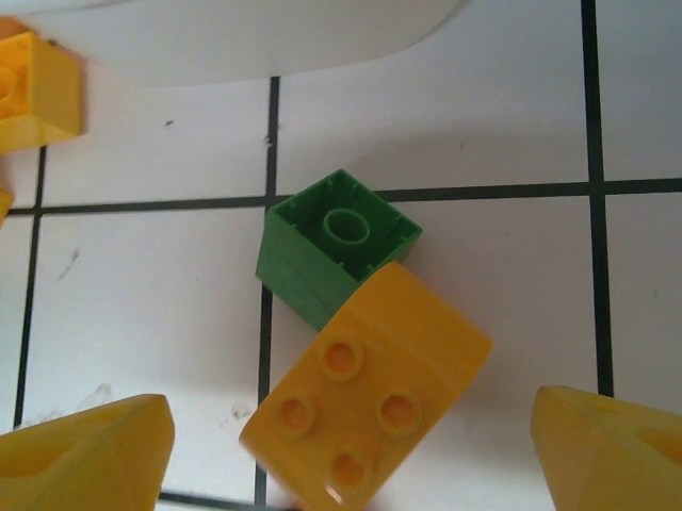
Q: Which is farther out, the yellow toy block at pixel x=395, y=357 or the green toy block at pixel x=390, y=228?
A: The green toy block
